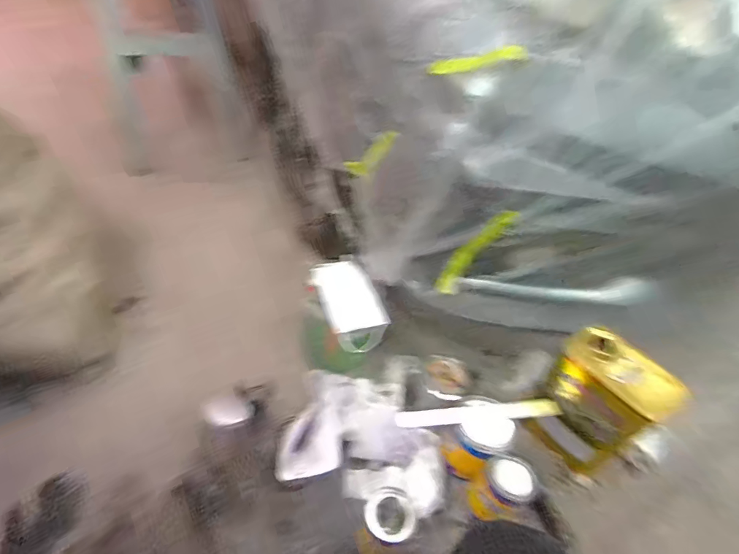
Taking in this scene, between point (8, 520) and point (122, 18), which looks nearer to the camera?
point (8, 520)

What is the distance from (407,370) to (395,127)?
1.588 feet

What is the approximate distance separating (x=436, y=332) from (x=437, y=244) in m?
0.388

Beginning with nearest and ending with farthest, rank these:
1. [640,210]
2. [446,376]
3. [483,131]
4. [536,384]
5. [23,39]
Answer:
[483,131] → [640,210] → [446,376] → [536,384] → [23,39]

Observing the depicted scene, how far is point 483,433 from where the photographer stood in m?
0.702

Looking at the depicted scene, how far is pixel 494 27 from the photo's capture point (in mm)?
553

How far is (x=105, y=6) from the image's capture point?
1.702 m

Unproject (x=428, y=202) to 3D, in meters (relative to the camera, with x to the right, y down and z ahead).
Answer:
(0.096, -0.122, 0.687)

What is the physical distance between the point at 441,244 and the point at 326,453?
0.395 m

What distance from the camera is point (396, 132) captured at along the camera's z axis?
26.22 inches

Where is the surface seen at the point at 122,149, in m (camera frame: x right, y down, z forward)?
(-1.128, -0.582, 1.796)

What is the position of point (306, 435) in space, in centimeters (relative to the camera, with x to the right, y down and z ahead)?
(-10.1, 25.4, 63.7)

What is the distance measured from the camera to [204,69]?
2036 millimetres

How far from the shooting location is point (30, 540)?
0.660 metres

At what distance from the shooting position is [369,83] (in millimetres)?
666

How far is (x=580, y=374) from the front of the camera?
0.720 meters

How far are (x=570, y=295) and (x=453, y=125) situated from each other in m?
0.416

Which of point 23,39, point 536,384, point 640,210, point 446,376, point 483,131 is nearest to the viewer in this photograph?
point 483,131

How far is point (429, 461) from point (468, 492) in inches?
3.23

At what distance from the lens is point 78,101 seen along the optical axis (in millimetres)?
1743

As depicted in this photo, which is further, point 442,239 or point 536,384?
point 536,384

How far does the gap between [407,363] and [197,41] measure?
1.978 metres

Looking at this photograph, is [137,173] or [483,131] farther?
[137,173]
